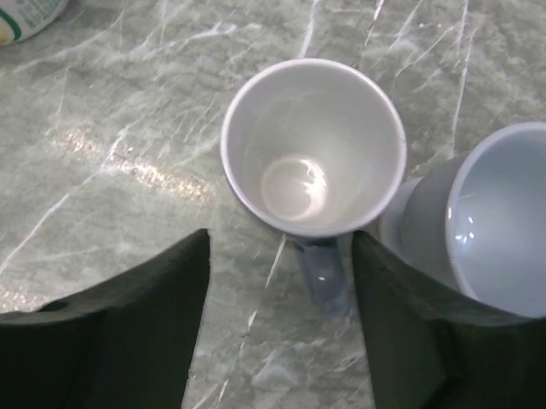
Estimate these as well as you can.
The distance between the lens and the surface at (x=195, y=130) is 22 centimetres.
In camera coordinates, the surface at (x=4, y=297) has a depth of 21 centimetres.
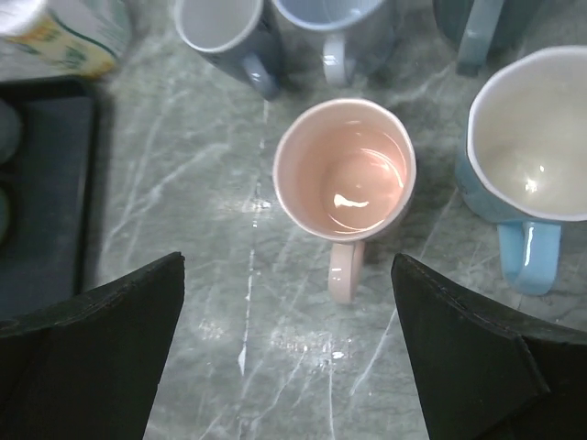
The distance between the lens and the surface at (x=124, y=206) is 37 centimetres.
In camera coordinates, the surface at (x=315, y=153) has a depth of 27 centimetres.
